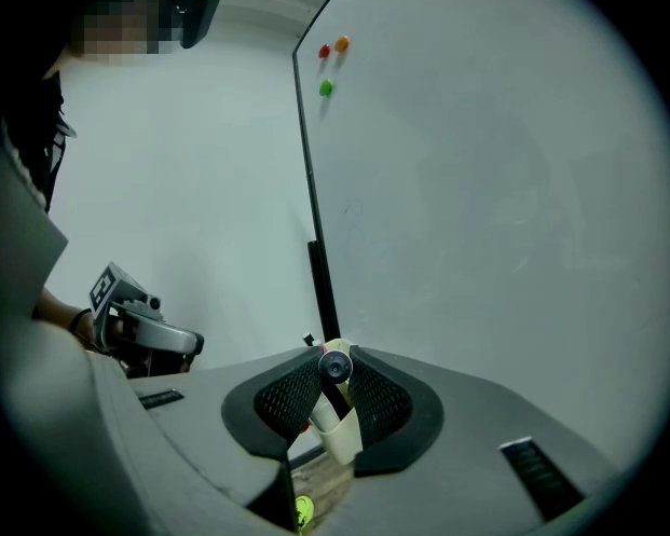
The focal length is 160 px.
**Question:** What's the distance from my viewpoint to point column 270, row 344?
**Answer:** about 24.2 inches

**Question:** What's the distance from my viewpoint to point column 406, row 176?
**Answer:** about 4.7 inches

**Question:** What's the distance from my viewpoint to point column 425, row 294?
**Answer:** about 4.9 inches

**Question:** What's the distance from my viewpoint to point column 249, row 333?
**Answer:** about 22.7 inches

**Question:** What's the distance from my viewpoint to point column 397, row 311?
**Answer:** about 6.0 inches

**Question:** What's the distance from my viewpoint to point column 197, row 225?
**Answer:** about 19.5 inches

